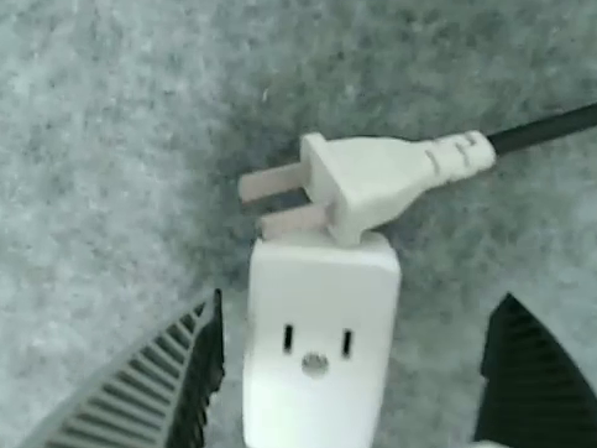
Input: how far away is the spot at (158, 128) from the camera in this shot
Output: about 11.7 cm
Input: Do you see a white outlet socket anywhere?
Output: yes
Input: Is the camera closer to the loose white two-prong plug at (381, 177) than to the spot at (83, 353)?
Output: yes
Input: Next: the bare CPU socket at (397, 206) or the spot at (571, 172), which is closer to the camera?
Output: no bare CPU socket in this image
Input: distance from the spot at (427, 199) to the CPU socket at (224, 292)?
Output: not in view
